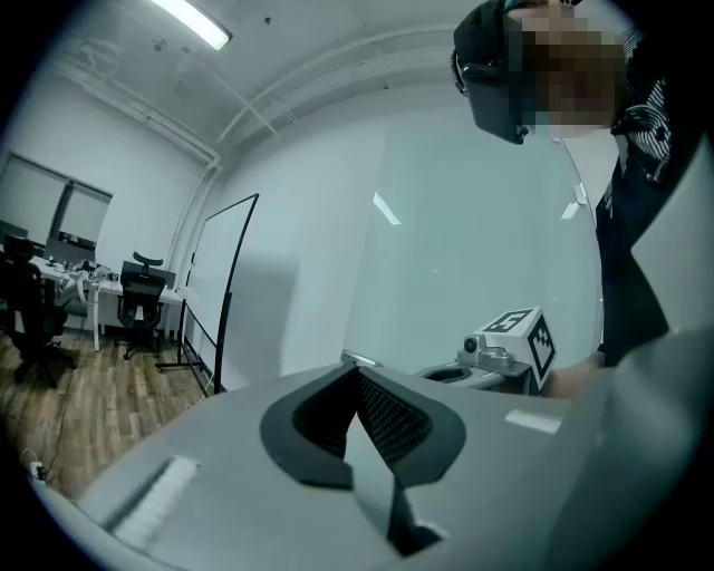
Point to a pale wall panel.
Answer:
[479, 245]

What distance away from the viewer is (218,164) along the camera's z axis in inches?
65.92

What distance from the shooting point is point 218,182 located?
70.01 inches

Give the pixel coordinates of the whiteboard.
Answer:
(222, 293)

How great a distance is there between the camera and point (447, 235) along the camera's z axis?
31.35 inches
